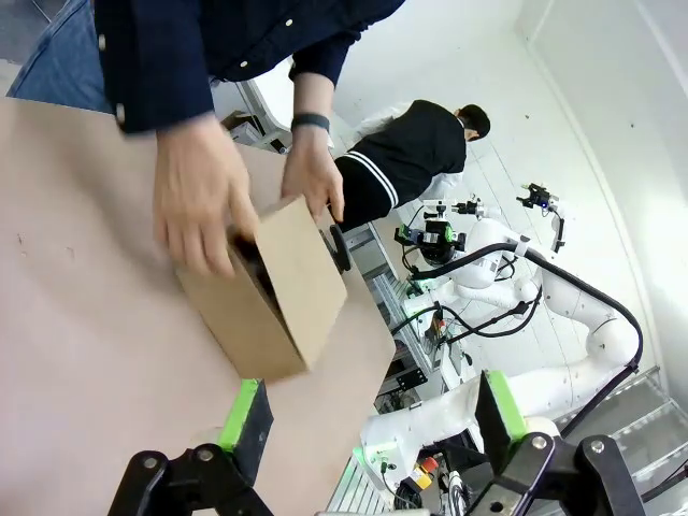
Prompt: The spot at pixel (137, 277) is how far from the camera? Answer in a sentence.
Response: The spot at pixel (137, 277) lies at roughly 0.372 m from the camera.

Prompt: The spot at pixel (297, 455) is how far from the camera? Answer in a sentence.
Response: The spot at pixel (297, 455) lies at roughly 0.470 m from the camera.

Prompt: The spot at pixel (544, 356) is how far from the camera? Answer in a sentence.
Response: The spot at pixel (544, 356) lies at roughly 3.349 m from the camera.

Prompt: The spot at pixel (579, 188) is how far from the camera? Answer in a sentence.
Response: The spot at pixel (579, 188) lies at roughly 2.968 m from the camera.

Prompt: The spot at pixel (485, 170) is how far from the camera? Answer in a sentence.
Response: The spot at pixel (485, 170) lies at roughly 3.171 m from the camera.

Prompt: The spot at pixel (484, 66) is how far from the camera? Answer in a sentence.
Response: The spot at pixel (484, 66) lies at roughly 2.987 m from the camera.

